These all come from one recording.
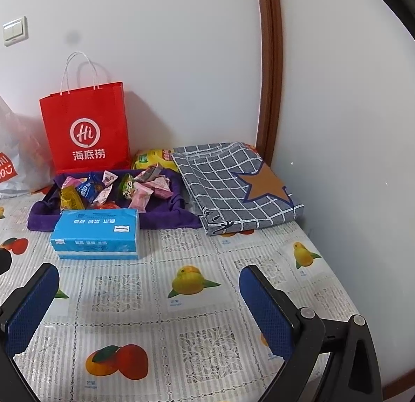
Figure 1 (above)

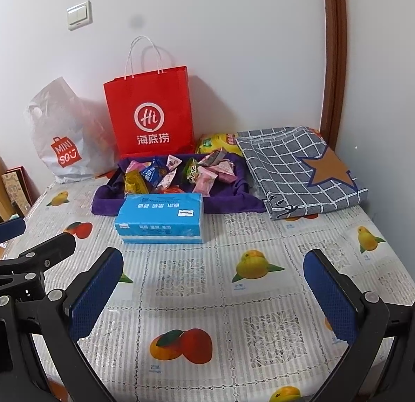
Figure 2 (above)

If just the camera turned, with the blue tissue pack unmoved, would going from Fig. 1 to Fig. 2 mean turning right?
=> no
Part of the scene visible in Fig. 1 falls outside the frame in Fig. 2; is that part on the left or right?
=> right
